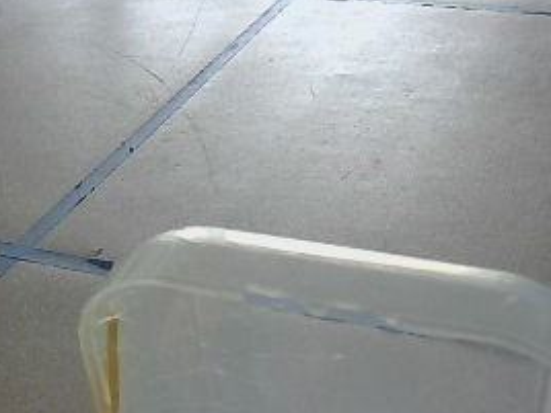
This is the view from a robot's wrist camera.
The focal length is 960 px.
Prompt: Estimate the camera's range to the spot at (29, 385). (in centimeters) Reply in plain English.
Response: The camera is separated from the spot at (29, 385) by 36.0cm.

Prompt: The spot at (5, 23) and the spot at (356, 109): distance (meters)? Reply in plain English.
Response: The Euclidean distance from the spot at (5, 23) to the spot at (356, 109) measures 0.313m.

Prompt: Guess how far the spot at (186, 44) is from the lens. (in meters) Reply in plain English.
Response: The distance between the lens and the spot at (186, 44) is 0.685m.

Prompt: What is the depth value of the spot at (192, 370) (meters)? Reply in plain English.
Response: The spot at (192, 370) has a depth from the camera of 0.208m.

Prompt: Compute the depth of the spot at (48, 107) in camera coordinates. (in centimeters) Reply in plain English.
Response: The spot at (48, 107) sits 59.4cm from the camera.

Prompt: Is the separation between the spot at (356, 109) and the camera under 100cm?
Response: yes

